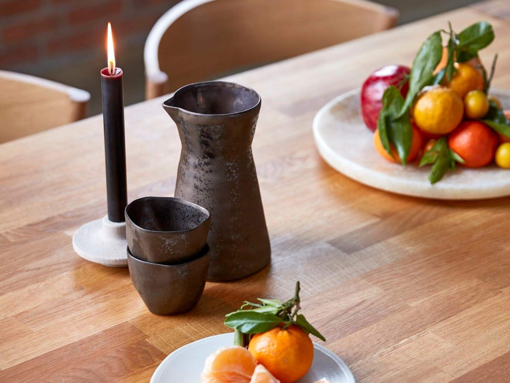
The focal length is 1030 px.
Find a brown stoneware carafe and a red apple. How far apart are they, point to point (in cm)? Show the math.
Brown stoneware carafe: pixel (222, 171), depth ≈ 101.2 cm
Red apple: pixel (378, 90), depth ≈ 126.8 cm
Offset in the image plane ≈ 21.1 cm
Depth offset = 126.8 - 101.2 = 25.6 cm
Distance = √(offset in the image plane² + depth offset²) = √(21.1² + 25.6²) = 33.2 cm
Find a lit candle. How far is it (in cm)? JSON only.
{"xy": [114, 135], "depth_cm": 102.3}
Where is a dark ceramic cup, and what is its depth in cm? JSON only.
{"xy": [165, 229], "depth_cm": 100.4}
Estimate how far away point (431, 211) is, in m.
1.192
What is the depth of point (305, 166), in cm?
128.7
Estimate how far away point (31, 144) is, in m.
1.321
